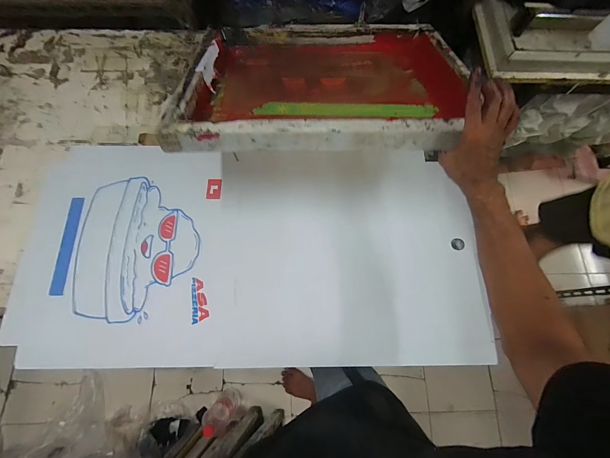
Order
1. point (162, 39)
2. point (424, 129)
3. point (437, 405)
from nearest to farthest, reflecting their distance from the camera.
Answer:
point (424, 129), point (162, 39), point (437, 405)

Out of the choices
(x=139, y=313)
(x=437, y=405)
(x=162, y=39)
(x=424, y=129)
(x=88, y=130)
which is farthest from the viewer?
(x=437, y=405)

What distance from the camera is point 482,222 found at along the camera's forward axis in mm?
412

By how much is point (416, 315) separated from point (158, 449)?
3.712 ft

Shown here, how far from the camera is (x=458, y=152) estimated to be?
0.42 metres

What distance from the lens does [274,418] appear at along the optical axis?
3.498 ft

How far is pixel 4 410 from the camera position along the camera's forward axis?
1115 mm

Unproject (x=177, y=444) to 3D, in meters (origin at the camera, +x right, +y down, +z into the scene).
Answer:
(-0.502, 0.845, 1.088)

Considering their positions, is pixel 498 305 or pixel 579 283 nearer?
pixel 498 305

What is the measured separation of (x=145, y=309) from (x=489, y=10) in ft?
3.90

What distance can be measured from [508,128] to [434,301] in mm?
334

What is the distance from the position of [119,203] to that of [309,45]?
572 millimetres

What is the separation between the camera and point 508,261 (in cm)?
38.1

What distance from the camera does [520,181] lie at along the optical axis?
1419mm

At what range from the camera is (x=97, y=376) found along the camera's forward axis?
1.16 meters

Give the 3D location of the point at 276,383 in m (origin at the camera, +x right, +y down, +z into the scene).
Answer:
(-0.125, 0.673, 1.204)

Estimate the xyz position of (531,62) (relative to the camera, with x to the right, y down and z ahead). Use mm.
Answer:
(617, -455, 757)

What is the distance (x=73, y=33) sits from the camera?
0.69 metres

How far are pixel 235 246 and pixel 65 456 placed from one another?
1227 mm

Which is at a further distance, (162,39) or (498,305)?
(162,39)

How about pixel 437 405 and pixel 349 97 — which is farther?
pixel 437 405

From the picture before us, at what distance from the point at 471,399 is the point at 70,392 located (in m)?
1.68

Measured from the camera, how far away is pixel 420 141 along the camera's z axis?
439 mm
